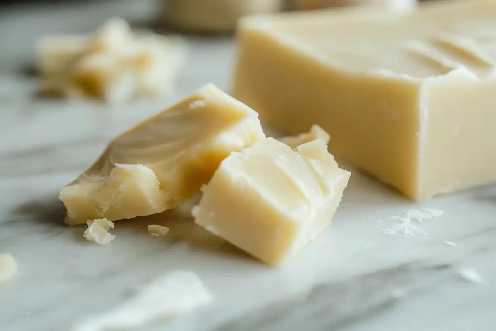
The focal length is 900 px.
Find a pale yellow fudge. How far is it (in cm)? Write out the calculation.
Position in the image: (163, 159)
Edges: (66, 217), (249, 108)
Size in the image = √((249 − 66)² + (217 − 108)²) = 213 px
Physical size ≈ 5.0 cm
Distance from the camera = focal length × physical size / size in the image = 900 × 5.0 / 213 = 21.1 cm
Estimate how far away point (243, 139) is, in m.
0.21
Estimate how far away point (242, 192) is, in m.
0.20
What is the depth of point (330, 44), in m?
0.26
